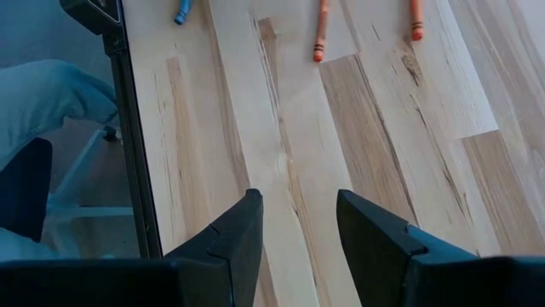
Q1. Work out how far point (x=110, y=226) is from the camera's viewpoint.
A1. 1019 mm

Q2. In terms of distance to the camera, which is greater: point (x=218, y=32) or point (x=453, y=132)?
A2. point (x=218, y=32)

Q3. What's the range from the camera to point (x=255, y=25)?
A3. 276 mm

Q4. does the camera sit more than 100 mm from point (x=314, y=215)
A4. yes

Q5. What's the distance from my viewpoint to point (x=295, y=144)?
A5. 254 mm

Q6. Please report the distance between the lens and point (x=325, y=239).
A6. 239 mm

